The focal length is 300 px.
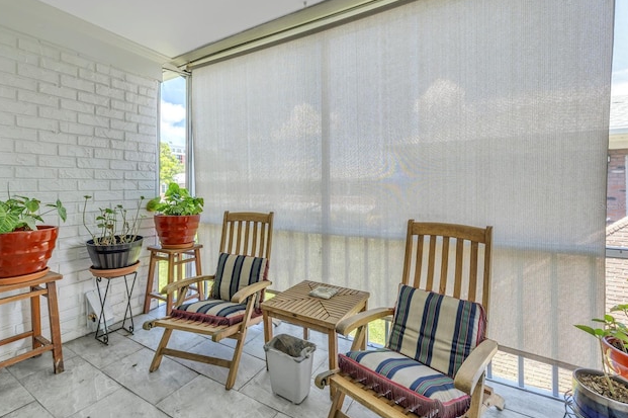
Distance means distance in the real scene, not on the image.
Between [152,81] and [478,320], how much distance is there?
3.43m

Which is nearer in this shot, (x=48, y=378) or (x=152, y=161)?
(x=48, y=378)

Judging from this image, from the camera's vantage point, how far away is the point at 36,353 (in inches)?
75.9

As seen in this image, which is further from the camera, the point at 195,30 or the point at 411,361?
the point at 195,30

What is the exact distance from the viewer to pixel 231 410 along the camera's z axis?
1712mm

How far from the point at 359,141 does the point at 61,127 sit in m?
2.34

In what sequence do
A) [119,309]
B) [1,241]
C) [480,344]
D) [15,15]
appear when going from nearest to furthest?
1. [480,344]
2. [1,241]
3. [15,15]
4. [119,309]

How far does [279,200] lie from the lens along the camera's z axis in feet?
8.69

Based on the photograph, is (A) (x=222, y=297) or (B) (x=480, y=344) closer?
(B) (x=480, y=344)

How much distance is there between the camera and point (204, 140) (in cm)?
310

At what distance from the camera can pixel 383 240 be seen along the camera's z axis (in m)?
2.19

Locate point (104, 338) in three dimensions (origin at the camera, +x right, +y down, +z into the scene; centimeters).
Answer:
(-173, 107, 247)

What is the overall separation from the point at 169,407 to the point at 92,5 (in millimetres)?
2788

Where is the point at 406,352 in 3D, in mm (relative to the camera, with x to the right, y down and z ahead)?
(493, 770, 1619)

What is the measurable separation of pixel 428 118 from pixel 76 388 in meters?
2.85

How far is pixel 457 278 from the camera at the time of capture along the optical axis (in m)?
1.71

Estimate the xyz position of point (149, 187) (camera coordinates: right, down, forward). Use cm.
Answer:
(-168, -22, 303)

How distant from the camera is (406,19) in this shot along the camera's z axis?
2.04 meters

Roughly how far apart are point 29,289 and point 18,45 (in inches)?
69.0

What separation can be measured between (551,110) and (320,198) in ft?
5.10

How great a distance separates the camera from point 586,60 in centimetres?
158

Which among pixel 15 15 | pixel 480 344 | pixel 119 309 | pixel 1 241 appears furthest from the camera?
pixel 119 309

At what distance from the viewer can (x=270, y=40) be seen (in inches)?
102
